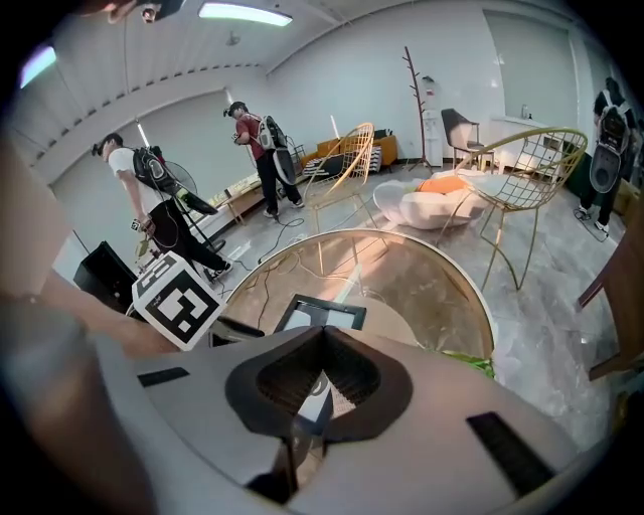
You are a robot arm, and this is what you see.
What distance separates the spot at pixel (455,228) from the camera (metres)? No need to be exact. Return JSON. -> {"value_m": 0.9}
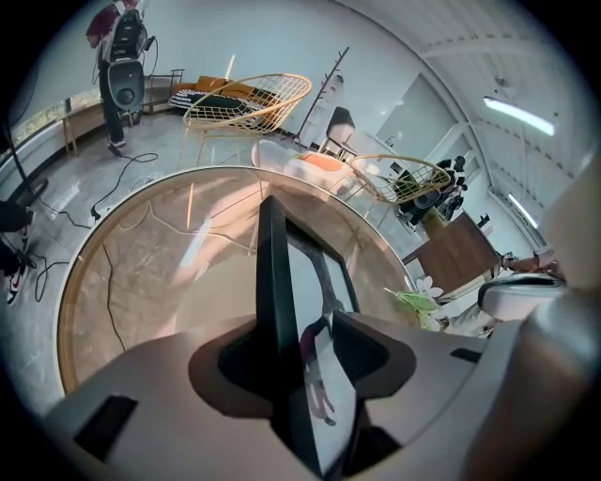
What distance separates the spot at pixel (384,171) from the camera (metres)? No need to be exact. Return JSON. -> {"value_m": 2.4}
